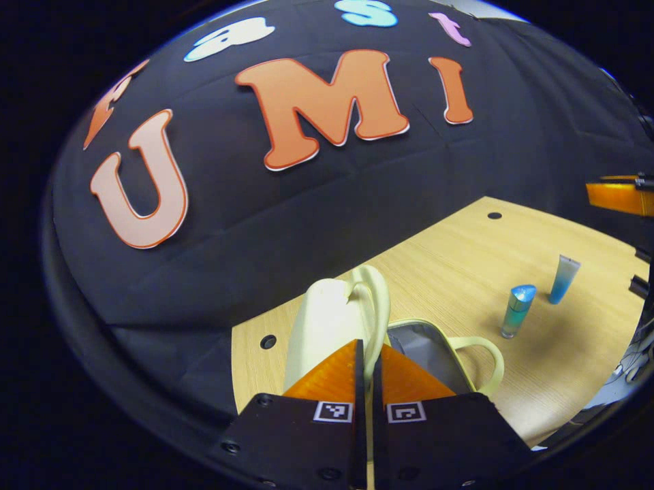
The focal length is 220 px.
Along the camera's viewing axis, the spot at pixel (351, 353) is 11.7 centimeters out.
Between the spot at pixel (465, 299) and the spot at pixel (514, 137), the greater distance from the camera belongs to the spot at pixel (514, 137).
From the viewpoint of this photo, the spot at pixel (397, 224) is 65.7 centimeters away.
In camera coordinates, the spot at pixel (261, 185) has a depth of 46.4 centimeters.
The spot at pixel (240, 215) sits 48.4 centimeters from the camera.
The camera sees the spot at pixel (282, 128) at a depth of 40.3 centimeters.
